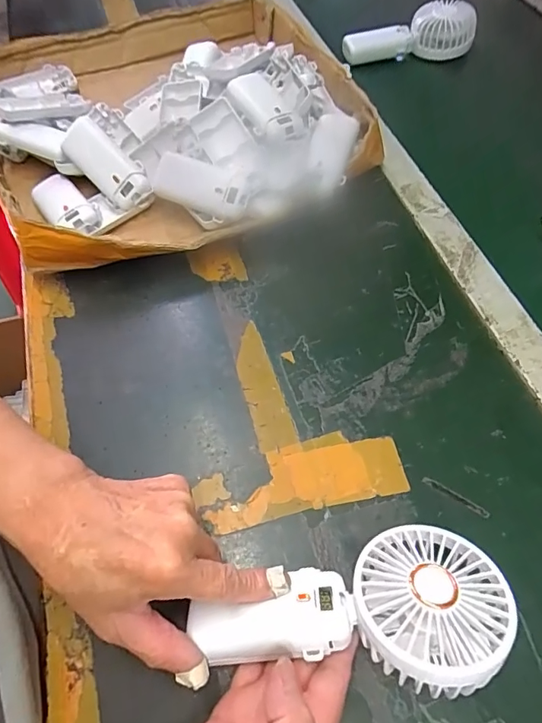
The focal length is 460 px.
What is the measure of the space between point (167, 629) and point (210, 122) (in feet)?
1.403

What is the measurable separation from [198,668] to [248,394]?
0.636 ft

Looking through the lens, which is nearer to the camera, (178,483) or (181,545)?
(181,545)

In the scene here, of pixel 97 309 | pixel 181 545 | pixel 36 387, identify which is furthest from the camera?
pixel 97 309

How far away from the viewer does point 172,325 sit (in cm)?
42.3

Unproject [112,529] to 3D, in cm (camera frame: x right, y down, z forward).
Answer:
(-8.3, 8.8, 24.2)

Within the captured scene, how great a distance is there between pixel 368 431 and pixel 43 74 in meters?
0.580

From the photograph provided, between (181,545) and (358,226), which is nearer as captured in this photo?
(181,545)

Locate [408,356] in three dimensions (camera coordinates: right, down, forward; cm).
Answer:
(12.1, -0.5, 40.2)

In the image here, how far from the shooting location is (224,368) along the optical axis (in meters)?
0.398

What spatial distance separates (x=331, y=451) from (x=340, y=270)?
18.1cm

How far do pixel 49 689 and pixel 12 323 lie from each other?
2.564 ft

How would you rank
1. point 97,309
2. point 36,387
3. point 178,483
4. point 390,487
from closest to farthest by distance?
point 178,483 < point 390,487 < point 36,387 < point 97,309

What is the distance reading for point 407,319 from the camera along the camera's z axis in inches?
16.54

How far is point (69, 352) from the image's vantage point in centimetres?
40.9

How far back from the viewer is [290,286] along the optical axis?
17.33 inches

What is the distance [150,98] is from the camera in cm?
49.5

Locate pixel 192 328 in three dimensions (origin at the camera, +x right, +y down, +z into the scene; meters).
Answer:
(-0.071, -0.031, 0.420)

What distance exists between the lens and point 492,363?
39.4cm

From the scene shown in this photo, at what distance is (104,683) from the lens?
0.288m

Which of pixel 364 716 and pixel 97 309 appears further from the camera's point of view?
pixel 97 309

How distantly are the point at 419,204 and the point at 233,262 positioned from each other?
0.692ft

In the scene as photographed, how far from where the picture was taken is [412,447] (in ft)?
1.184
